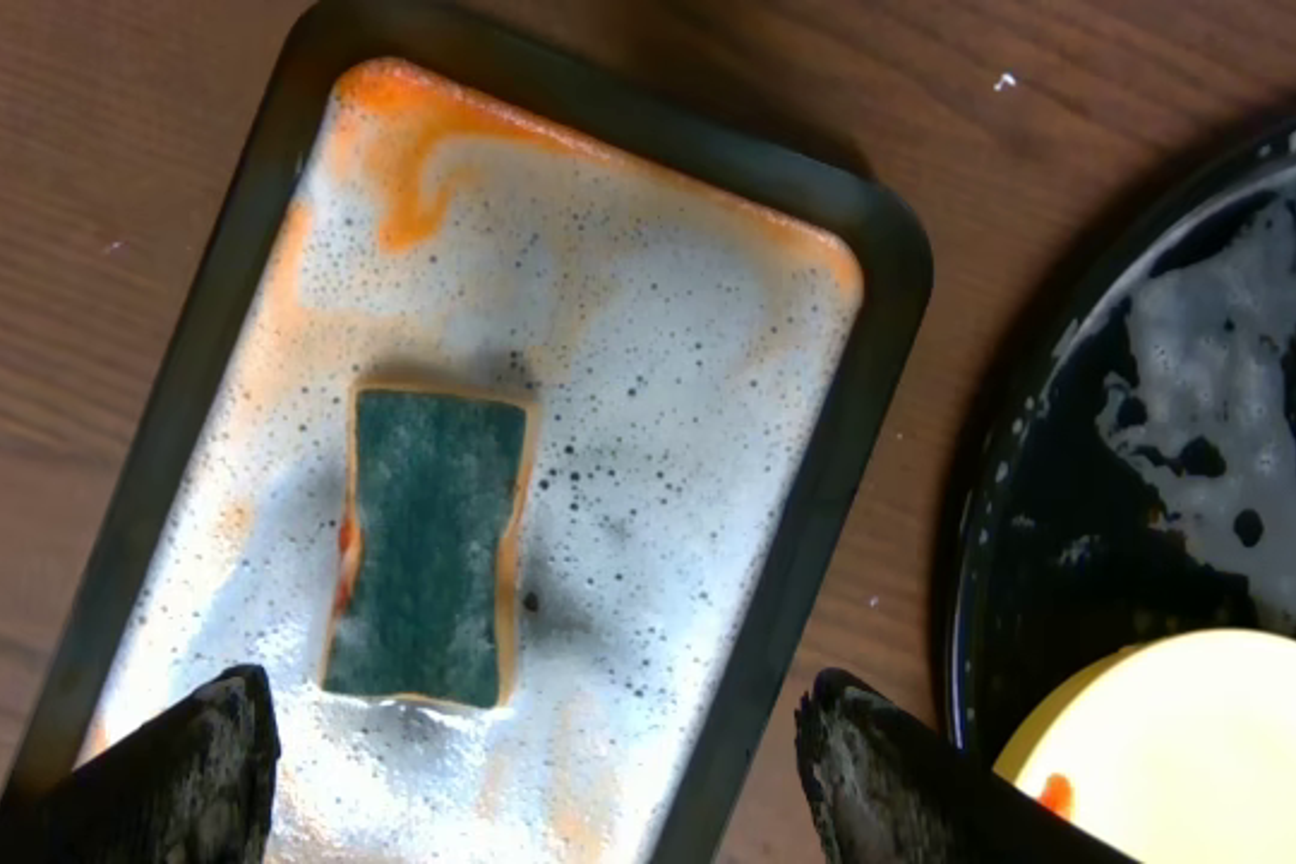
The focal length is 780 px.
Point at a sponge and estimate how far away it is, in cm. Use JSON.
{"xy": [430, 541], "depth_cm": 21.9}
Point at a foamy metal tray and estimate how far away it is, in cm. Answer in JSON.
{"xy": [699, 382], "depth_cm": 24.7}
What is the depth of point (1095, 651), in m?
0.253
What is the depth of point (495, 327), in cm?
24.2
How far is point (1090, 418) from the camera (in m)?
0.251
